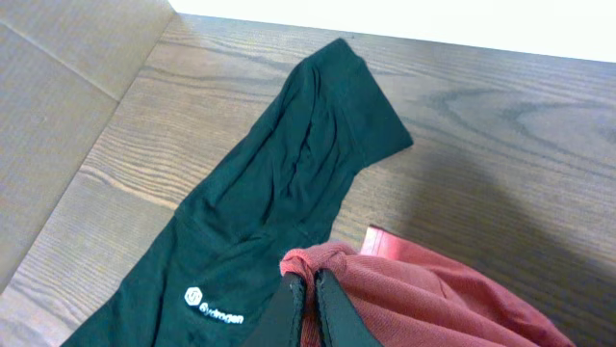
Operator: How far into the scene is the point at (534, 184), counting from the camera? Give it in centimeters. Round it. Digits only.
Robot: 35
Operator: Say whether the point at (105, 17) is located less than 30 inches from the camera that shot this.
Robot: Yes.
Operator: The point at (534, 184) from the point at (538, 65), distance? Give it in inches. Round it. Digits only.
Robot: 6
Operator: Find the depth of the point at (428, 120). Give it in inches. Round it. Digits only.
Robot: 16
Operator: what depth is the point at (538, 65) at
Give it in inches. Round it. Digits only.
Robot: 16
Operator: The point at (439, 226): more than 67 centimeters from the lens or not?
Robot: No.
